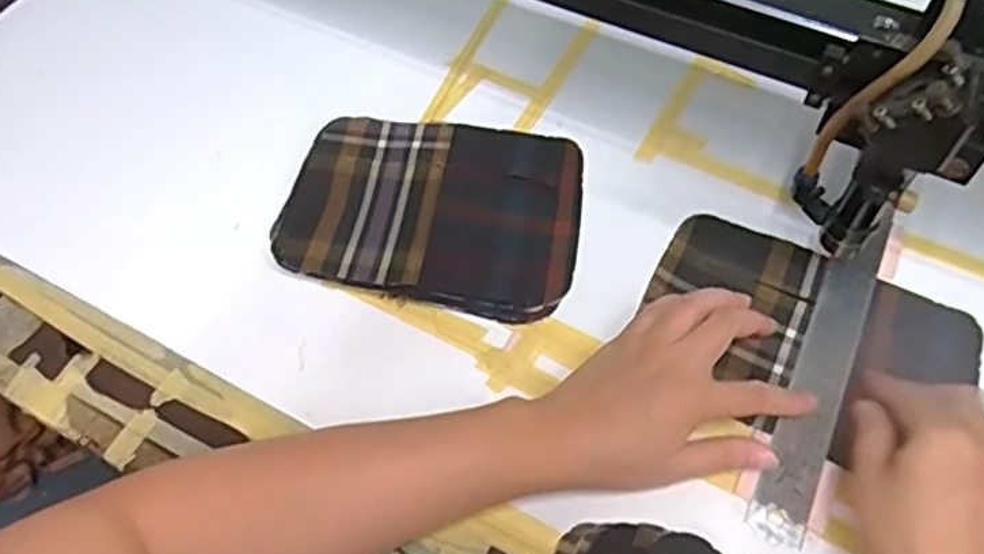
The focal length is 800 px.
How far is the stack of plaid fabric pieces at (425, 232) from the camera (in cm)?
56.0
